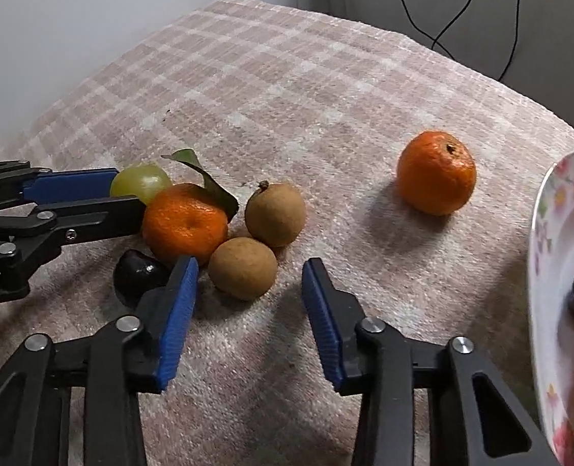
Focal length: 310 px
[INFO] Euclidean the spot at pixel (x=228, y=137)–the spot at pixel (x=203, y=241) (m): 0.084
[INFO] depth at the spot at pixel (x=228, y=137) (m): 0.181
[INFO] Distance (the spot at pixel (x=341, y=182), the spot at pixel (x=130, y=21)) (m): 0.319
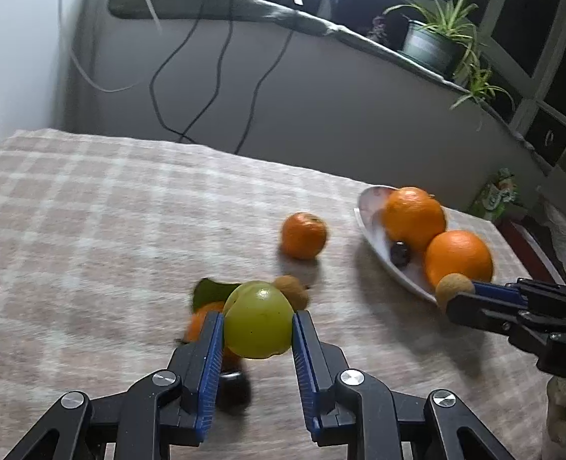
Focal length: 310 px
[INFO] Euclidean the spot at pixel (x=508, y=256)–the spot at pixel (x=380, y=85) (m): 0.439
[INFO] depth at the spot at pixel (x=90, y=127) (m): 0.524
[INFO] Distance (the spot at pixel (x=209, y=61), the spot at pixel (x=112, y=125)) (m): 0.236
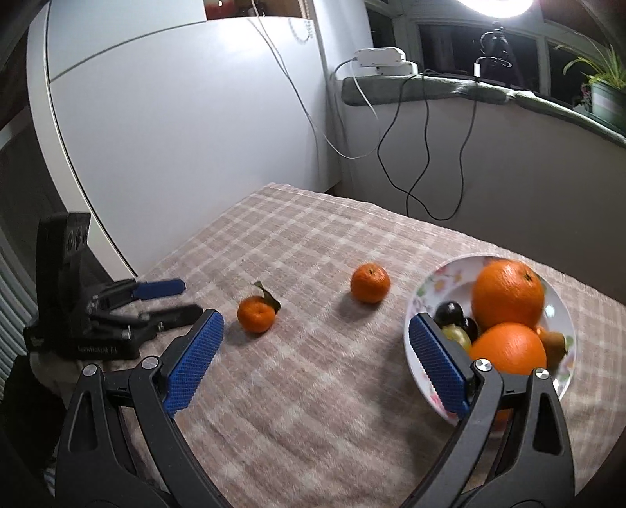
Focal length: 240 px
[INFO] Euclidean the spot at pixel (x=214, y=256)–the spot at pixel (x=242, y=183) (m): 0.208
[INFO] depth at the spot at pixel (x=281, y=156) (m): 0.541
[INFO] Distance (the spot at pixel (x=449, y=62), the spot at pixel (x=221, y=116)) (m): 1.191
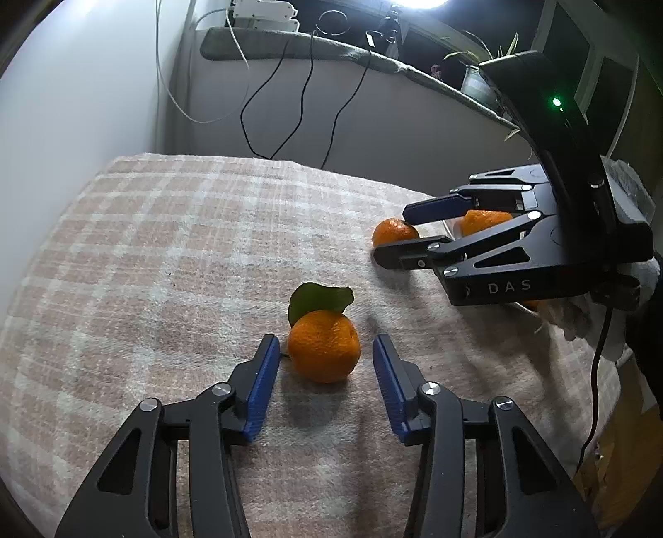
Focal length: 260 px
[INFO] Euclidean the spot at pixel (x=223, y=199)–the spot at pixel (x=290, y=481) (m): 0.219
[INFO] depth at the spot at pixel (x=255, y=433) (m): 0.071
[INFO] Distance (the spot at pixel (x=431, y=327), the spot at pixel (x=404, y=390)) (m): 0.106
